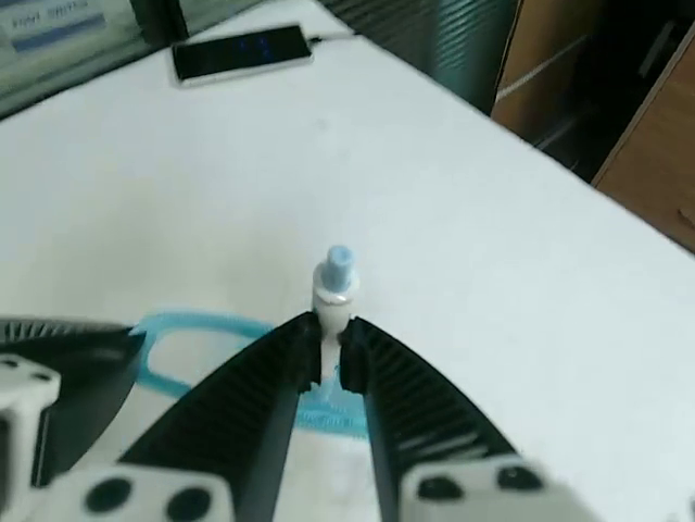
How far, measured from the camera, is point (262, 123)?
54.9cm

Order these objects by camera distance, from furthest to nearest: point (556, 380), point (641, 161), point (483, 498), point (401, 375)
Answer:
1. point (641, 161)
2. point (556, 380)
3. point (401, 375)
4. point (483, 498)

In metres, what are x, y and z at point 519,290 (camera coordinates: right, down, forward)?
(0.144, 0.026, 0.436)

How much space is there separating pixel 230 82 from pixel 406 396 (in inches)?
22.28

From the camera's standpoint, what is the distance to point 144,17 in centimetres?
60.6

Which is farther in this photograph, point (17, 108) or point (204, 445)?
point (17, 108)

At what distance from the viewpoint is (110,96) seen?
0.568 metres

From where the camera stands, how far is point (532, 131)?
5.055 feet

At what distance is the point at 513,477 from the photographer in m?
0.078

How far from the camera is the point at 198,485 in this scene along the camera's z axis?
7.5 cm

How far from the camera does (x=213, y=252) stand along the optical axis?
0.451 meters

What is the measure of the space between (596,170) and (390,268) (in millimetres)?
1348

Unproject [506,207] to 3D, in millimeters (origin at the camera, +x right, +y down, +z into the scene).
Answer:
(149, -54, 491)

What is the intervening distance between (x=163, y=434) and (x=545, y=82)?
4.883ft

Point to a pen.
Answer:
[335,278]

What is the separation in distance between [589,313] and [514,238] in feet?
0.310

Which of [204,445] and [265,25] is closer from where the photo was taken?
[204,445]

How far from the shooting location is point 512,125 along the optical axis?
4.647ft
